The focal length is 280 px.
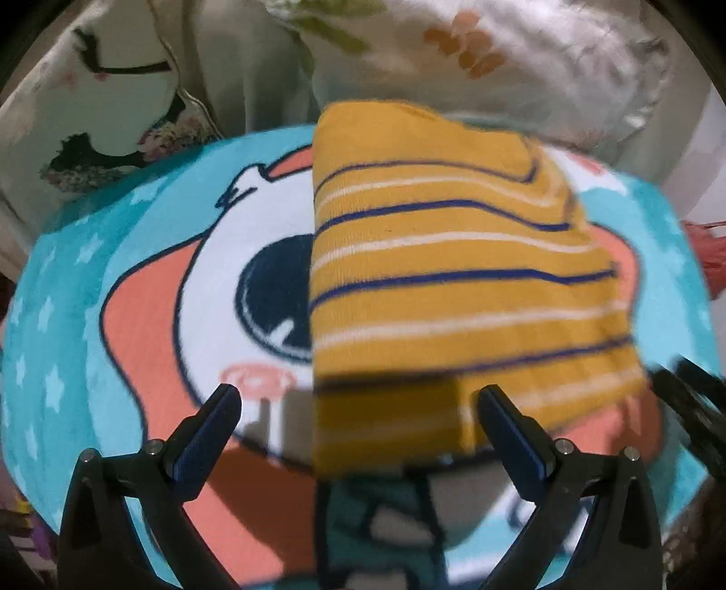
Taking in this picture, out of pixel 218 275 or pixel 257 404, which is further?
pixel 218 275

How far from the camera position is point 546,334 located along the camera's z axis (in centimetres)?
11.9

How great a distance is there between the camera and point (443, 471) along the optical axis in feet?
0.43

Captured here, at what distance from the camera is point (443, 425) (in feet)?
0.36

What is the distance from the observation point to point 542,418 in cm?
11.1

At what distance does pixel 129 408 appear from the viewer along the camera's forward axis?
0.14m

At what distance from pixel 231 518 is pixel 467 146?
284 millimetres

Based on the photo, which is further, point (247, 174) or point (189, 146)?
point (189, 146)

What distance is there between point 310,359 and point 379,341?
6.0cm

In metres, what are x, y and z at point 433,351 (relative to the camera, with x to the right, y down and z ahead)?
(0.032, 0.020, 0.116)

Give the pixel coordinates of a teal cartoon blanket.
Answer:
(68, 317)

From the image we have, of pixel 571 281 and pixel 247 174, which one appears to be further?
pixel 247 174

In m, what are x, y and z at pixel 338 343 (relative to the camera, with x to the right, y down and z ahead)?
(-0.009, 0.017, 0.118)

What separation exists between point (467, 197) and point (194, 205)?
0.23 metres

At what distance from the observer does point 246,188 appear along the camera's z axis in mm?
218

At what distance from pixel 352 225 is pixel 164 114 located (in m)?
0.28

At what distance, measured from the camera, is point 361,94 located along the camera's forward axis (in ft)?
0.76

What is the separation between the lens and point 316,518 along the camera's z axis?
12.1 centimetres
